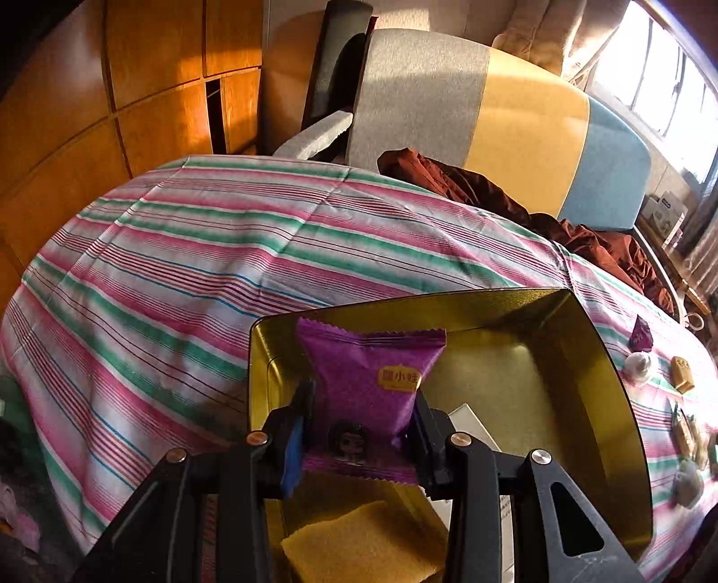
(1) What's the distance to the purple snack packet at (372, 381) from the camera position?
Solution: approx. 8.6 cm
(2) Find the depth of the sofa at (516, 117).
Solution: approx. 57.0 cm
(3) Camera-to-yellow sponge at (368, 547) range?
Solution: approx. 9.6 cm
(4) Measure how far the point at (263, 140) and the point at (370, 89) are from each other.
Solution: approx. 62.8 cm
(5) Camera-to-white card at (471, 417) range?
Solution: approx. 13.4 cm
